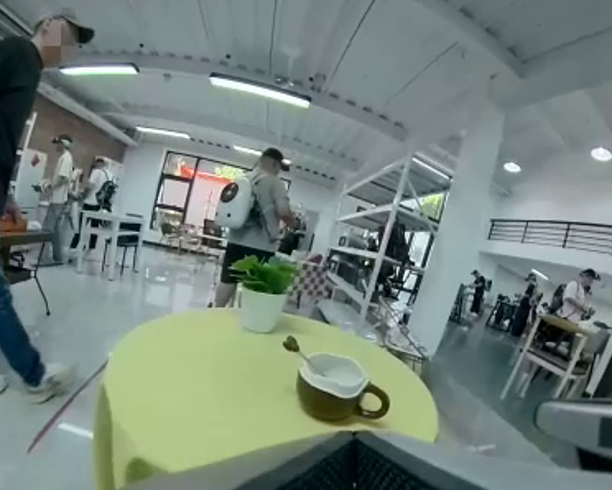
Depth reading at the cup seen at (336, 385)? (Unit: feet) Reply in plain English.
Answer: It's about 0.8 feet away.
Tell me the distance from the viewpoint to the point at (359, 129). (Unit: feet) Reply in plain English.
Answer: About 11.5 feet.
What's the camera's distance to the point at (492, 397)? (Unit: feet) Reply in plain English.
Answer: Around 3.9 feet.
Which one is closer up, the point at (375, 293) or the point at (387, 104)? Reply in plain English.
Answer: The closer one is the point at (375, 293).
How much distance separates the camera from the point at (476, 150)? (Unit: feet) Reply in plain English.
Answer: The camera is 5.6 feet from the point at (476, 150).
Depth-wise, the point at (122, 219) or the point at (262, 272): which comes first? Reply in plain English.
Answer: The point at (262, 272) is closest.
